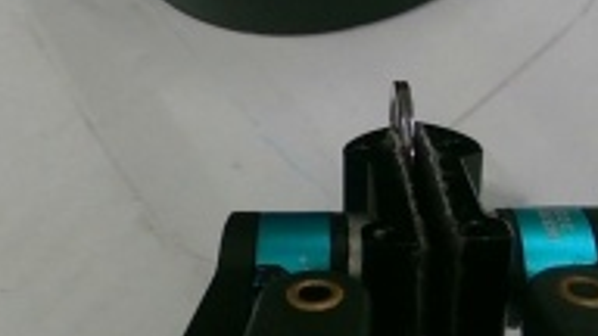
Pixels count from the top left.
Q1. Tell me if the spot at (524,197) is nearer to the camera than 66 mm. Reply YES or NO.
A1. NO

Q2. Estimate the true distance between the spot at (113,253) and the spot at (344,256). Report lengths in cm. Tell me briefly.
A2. distance from the spot at (113,253) to the spot at (344,256) is roughly 10.7 cm

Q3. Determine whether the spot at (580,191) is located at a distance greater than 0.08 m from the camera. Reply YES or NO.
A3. YES

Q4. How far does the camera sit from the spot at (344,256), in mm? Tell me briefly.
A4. The estimated depth of the spot at (344,256) from the camera is 86 mm.

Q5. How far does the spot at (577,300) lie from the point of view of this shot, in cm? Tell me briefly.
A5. In this image, the depth of the spot at (577,300) is roughly 6.7 cm.

